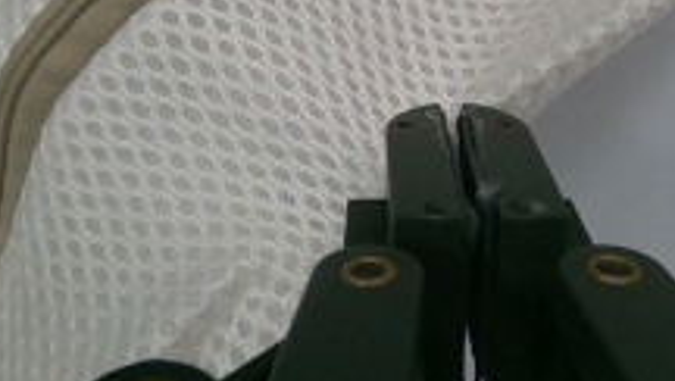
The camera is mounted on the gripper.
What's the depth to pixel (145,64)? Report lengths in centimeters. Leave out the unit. 11.9
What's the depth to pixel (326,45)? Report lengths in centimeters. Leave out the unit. 12.7
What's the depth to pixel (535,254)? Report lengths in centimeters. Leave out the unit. 7.6
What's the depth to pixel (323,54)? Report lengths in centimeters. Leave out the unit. 12.6
